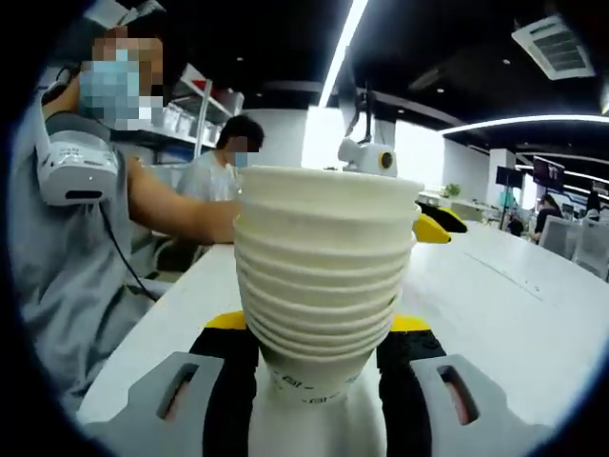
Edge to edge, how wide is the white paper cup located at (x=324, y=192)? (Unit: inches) 0.4 in
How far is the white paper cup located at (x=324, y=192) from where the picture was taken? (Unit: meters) 0.050 m
